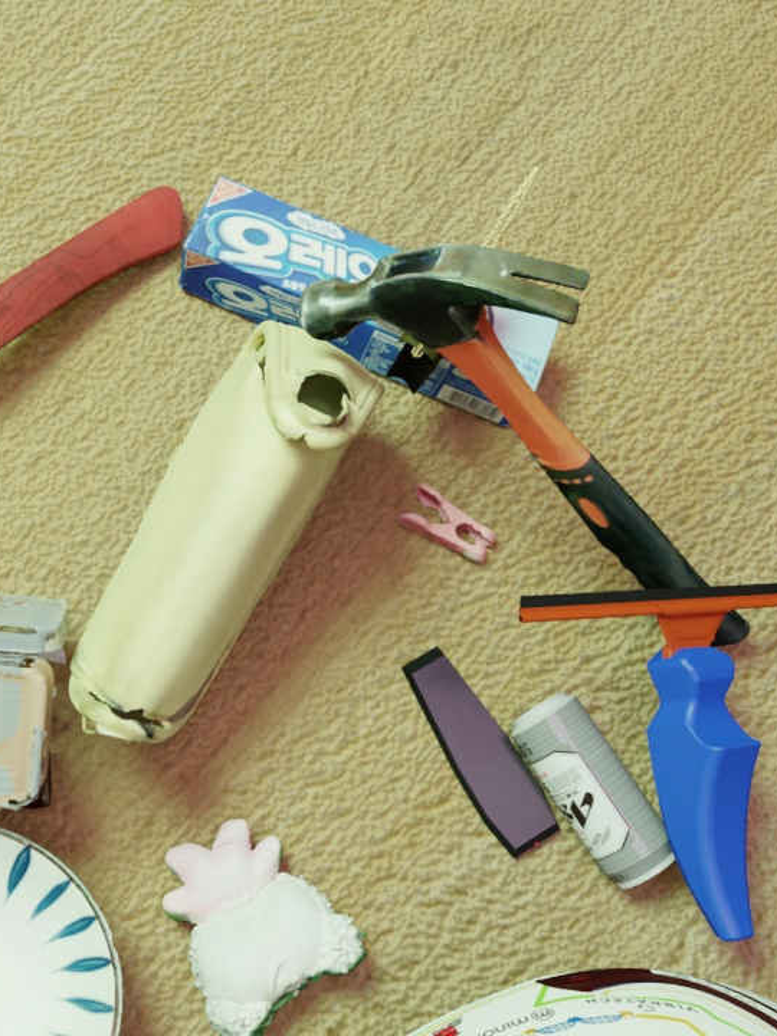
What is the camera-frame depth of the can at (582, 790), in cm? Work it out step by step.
Opposite edges: (533, 706), (654, 877)
Physical span across the view ≈ 11.8 cm
Apparent span = √((654 - 533)² + (877 - 706)²) = 209 px
Focal length ≈ 1320 px
Depth = focal length · physical span / apparent span = 1320 · 11.8 / 209 = 74.5 cm
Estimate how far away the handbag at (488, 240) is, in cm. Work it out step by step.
Opposite edges: (532, 169), (411, 392)
Physical span across the view ≈ 13.0 cm
Apparent span = √((532 - 411)² + (392 - 169)²) = 254 px
Depth = focal length · physical span / apparent span = 1320 · 13.0 / 254 = 67.6 cm
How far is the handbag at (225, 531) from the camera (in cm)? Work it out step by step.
Opposite edges: (327, 342), (92, 733)
Physical span across the view ≈ 24.3 cm
Apparent span = √((327 - 92)² + (733 - 342)²) = 456 px
Depth = focal length · physical span / apparent span = 1320 · 24.3 / 456 = 70.3 cm
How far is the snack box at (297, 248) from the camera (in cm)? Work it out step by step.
Opposite edges: (212, 187), (559, 325)
Physical span across the view ≈ 22.6 cm
Apparent span = √((559 - 212)² + (325 - 187)²) = 373 px
Depth = focal length · physical span / apparent span = 1320 · 22.6 / 373 = 80.0 cm
